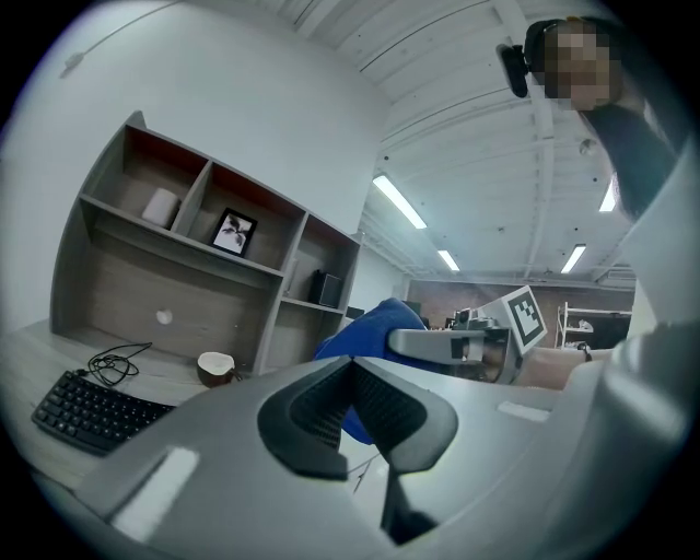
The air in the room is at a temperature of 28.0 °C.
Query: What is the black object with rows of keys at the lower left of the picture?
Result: A computer keyboard
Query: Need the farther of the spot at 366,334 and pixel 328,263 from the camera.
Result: pixel 328,263
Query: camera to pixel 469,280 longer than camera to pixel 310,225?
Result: yes
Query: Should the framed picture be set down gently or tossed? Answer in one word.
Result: Gently
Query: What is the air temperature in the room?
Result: 28.0 °C
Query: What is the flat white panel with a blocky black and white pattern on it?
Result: A fiducial marker tag
